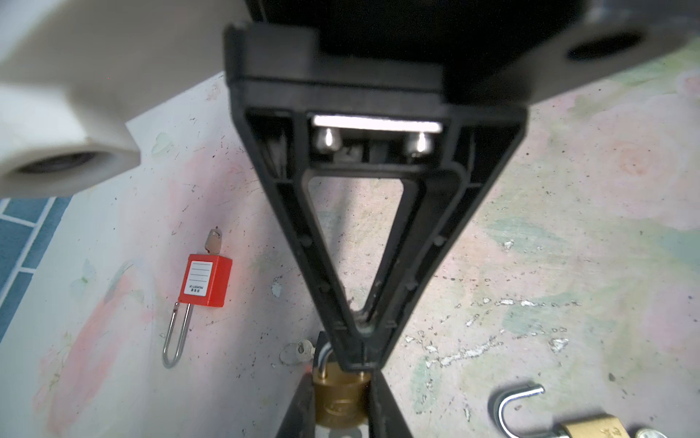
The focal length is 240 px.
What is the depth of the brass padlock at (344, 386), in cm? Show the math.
Real size ~ 1.9 cm
Opposite edges: (313, 384), (368, 389)
Size in the image = sqrt((368 - 313)**2 + (389 - 384)**2) = 55 px
Distance = focal length * real size / size in the image = 240 * 1.9 / 55 = 8.3 cm
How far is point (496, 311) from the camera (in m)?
0.174
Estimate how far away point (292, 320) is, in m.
0.218
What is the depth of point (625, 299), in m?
0.156
